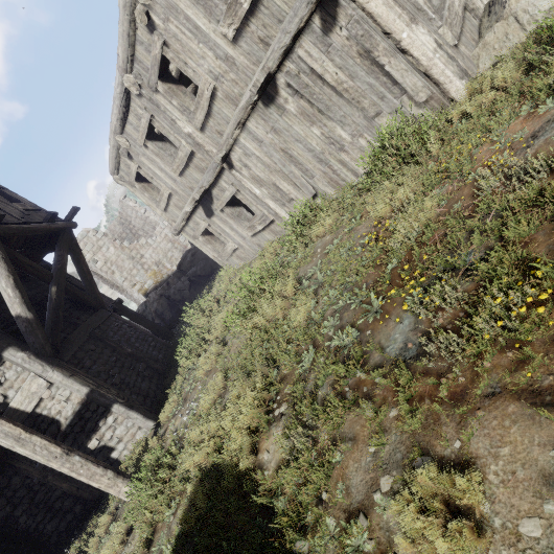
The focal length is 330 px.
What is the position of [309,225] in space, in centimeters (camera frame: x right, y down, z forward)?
(67, -104, 704)

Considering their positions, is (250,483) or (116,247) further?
(116,247)

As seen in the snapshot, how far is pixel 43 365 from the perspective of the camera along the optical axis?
7790 mm

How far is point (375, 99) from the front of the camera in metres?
5.86

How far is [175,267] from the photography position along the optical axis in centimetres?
2464

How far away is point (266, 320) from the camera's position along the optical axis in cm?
618

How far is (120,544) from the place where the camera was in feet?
17.5

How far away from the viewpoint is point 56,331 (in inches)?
334

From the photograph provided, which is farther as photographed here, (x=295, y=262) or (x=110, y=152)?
(x=110, y=152)

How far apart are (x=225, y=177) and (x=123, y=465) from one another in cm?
800

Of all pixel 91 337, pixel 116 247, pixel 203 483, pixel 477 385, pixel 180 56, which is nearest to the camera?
pixel 477 385

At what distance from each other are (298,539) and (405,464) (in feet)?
3.77

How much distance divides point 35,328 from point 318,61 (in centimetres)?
837

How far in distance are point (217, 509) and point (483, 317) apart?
3470 millimetres

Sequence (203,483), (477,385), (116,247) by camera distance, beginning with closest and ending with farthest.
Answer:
(477,385)
(203,483)
(116,247)

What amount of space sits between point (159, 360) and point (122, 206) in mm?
18991

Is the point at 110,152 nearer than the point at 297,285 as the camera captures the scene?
No

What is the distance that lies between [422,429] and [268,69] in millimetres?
6038

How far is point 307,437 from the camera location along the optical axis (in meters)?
3.32

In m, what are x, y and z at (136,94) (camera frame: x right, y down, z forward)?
(-3.43, -4.39, 8.23)

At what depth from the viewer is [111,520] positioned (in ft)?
21.8

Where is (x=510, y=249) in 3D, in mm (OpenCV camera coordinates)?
(1829, -206, 2745)

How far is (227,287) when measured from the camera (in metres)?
11.6
